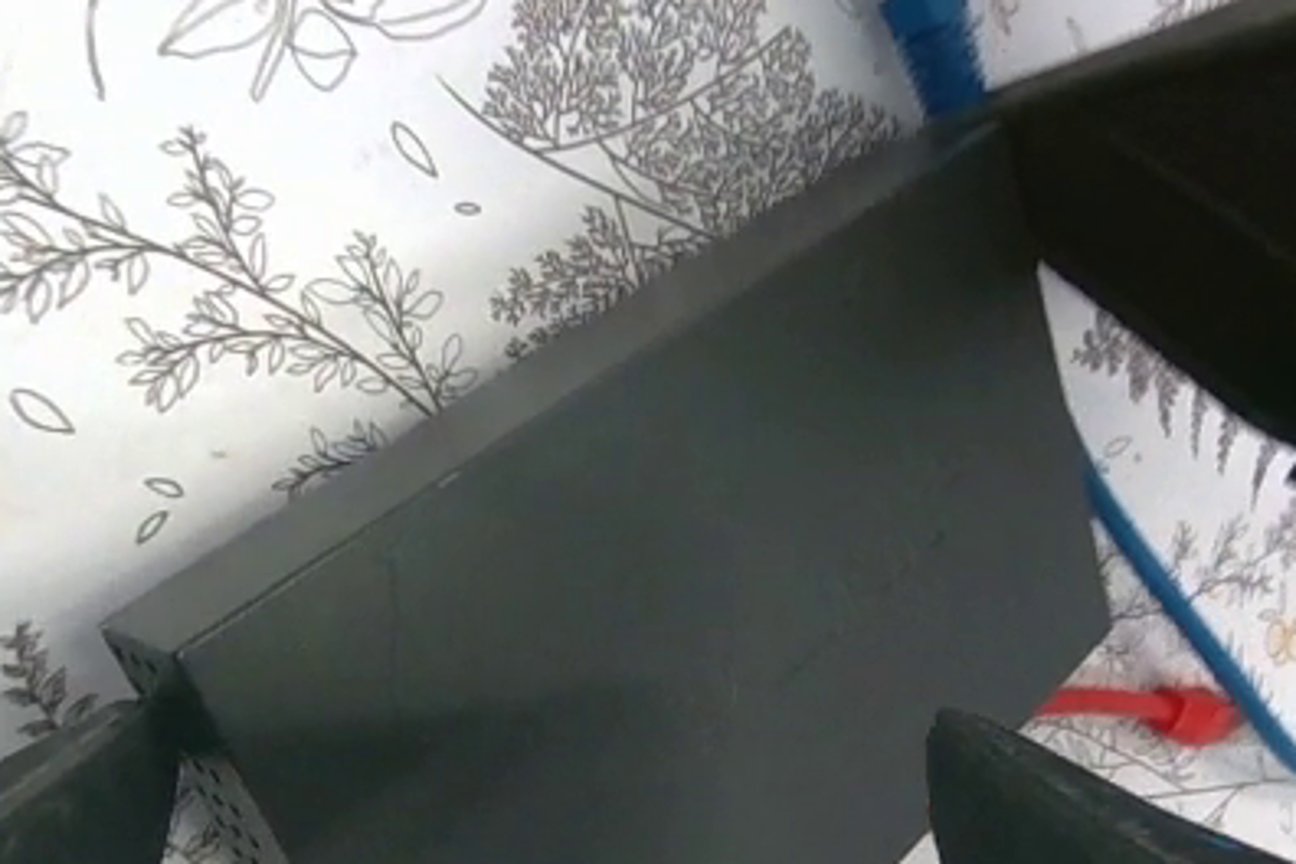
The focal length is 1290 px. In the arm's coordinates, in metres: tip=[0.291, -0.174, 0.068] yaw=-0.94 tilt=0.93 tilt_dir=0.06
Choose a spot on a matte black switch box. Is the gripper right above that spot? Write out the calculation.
Matte black switch box: at (561, 702)
Spot straight below the gripper: (498, 721)
Offset right in the picture ≈ 0.010 m
Offset up in the picture ≈ 0.002 m
Picture right, in the arm's axes = (cos(yaw), sin(yaw)) = (cos(-0.94), sin(-0.94)) = (0.590, -0.808)
Picture up, in the arm's axes = (-sin(yaw), cos(yaw)) = (0.808, 0.590)
Move = offset right × picture right + offset up × picture up = 0.010 × (0.590, -0.808) + 0.002 × (0.808, 0.590) = (0.008, -0.007) m
New position = tip + move = (0.291, -0.174) + (0.008, -0.007) = (0.299, -0.181) m
Distance to move = √(0.008² + (-0.007)²) = 0.011 m
Lined up (within 0.02 m)? 0.011 < 0.02, so yes
